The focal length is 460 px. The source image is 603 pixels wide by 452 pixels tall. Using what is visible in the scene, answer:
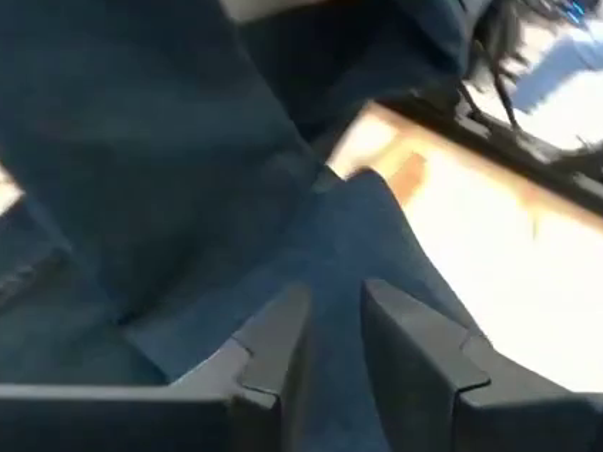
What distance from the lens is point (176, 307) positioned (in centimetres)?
20.5

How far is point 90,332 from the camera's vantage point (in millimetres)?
207

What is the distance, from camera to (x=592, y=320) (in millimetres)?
335

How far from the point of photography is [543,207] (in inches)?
17.54

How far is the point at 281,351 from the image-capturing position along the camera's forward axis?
0.069 metres

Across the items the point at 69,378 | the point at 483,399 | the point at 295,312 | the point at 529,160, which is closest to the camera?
the point at 483,399

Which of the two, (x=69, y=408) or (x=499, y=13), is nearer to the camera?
(x=69, y=408)

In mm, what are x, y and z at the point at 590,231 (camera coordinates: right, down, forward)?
(269, 5, 433)

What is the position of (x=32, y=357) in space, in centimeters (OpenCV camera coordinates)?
(-11.4, 5.6, 19.2)

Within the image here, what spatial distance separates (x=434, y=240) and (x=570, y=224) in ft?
0.547

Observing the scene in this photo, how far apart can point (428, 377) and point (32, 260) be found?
0.217m

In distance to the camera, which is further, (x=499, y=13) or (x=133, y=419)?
(x=499, y=13)

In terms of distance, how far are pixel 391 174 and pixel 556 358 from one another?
0.634ft

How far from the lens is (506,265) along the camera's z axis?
35.7 centimetres

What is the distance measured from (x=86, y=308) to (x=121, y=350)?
0.093ft

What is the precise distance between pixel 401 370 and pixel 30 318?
18.8 cm

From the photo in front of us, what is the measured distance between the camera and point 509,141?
1.573 ft

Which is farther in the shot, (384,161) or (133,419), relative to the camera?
(384,161)

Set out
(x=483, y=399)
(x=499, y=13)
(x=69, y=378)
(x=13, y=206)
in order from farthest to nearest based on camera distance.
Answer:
(x=499, y=13) > (x=13, y=206) > (x=69, y=378) > (x=483, y=399)

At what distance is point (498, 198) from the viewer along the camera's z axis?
1.423 ft

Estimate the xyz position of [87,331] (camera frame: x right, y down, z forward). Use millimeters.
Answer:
(-97, 48, 207)

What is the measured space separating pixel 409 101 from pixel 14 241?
416 mm

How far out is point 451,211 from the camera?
1.294 ft
